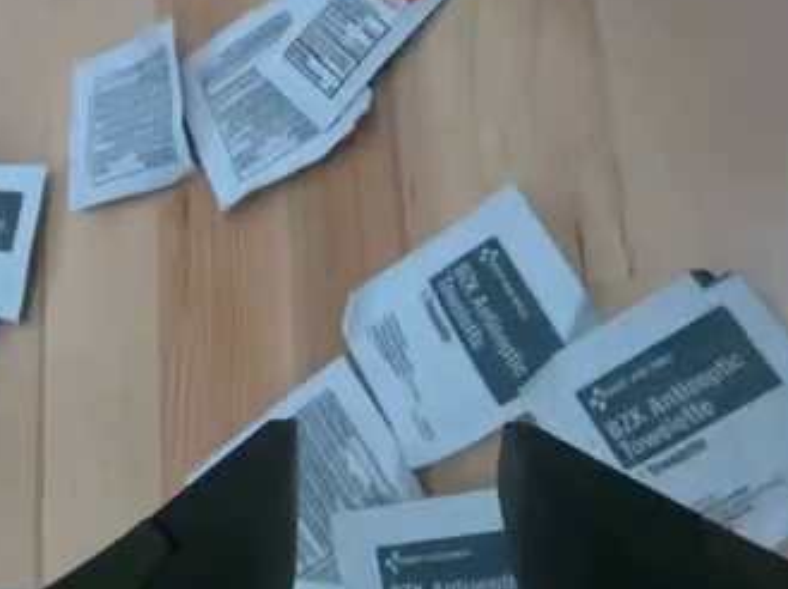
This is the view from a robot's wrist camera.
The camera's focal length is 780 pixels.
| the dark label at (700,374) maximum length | 3.6 cm |
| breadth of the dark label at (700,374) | 2.0 cm |
